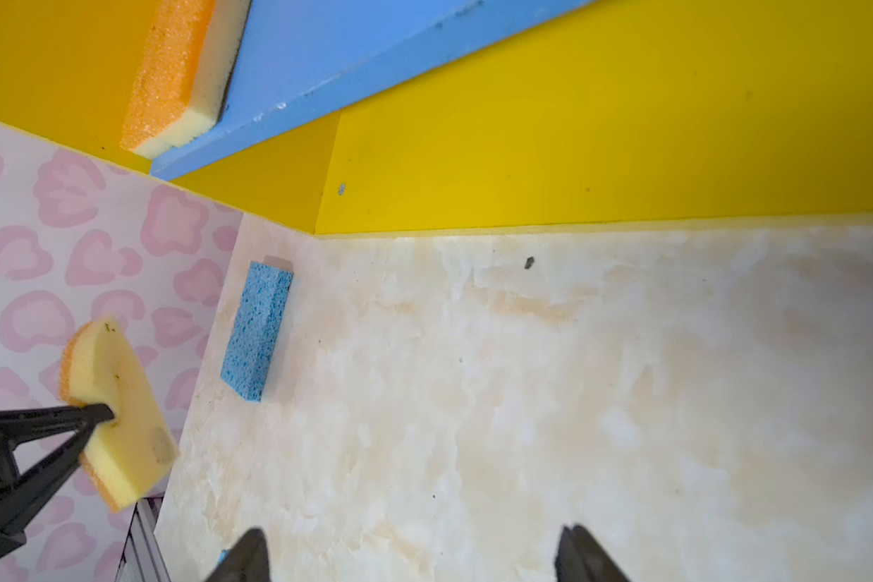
Suppose the blue sponge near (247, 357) moved straight down the image without any sideways drift. Would it end up in the left half of the frame?
yes
If the blue sponge slid sideways at a constant speed, which way, left or right, would get it out of the photo later?
right
